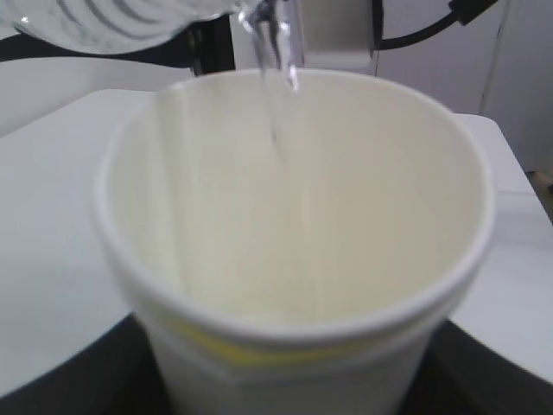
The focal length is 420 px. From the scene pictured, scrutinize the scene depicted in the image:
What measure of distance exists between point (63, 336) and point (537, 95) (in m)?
1.37

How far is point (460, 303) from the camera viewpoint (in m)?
0.26

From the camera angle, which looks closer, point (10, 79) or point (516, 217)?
point (516, 217)

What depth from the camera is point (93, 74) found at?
0.65 metres

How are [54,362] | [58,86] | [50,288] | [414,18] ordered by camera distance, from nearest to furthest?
[54,362]
[50,288]
[58,86]
[414,18]

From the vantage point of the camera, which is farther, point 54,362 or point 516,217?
point 516,217

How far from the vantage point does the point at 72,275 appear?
290mm

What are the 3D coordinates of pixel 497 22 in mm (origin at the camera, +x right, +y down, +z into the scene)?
(594, -461, 1154)

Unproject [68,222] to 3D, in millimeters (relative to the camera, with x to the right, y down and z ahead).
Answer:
(-167, 23, 344)

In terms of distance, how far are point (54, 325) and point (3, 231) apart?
12.6 cm

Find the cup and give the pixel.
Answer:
(294,260)

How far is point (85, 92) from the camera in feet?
2.09

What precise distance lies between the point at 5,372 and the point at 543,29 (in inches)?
53.72

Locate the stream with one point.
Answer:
(281, 60)

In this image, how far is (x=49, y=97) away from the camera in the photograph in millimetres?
580

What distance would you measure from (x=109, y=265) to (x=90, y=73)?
17.45 inches

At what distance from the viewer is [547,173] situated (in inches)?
53.49

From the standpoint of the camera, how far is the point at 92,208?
0.36 meters

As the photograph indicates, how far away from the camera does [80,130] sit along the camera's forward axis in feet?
1.68
